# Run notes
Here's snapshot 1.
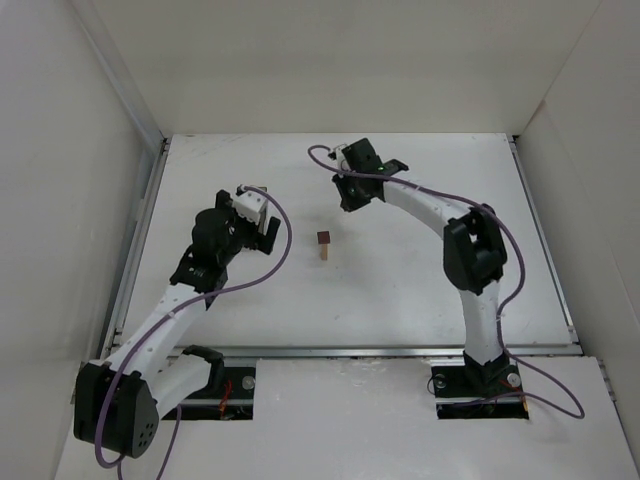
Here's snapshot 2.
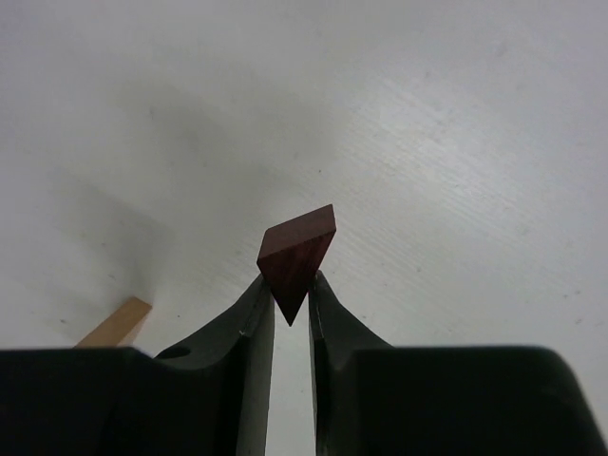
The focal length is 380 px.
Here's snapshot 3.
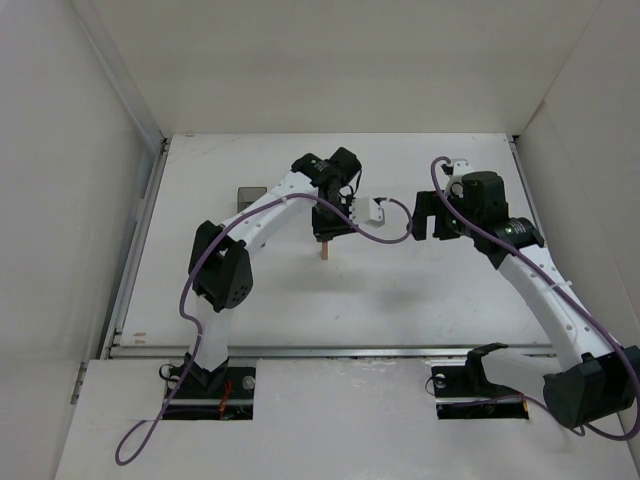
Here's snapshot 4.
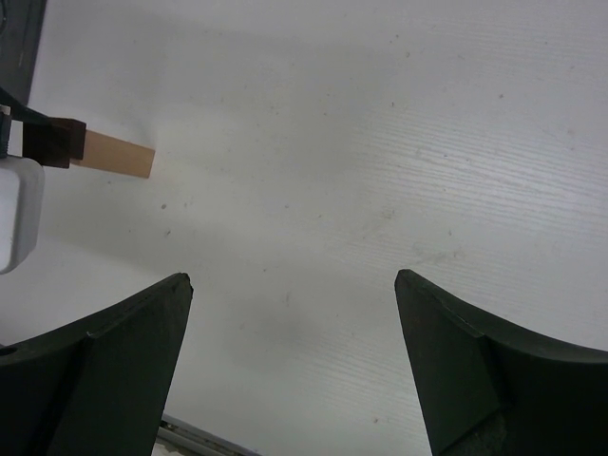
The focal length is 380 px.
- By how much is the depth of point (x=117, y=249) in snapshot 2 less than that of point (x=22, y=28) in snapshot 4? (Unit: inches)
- 7.3 inches
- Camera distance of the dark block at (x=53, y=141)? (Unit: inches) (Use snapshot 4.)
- 10.6 inches
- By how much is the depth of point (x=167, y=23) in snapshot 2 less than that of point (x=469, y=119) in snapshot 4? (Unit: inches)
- 4.7 inches
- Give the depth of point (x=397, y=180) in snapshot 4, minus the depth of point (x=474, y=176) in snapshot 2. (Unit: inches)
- 4.8 inches
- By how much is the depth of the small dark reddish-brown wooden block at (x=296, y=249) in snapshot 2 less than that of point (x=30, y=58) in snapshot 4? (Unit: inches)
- 11.0 inches
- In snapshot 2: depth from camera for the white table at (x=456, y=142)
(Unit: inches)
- 7.9 inches
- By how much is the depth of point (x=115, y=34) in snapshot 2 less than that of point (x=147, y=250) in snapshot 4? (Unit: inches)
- 7.4 inches
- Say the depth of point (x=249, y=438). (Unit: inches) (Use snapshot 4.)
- 14.3 inches
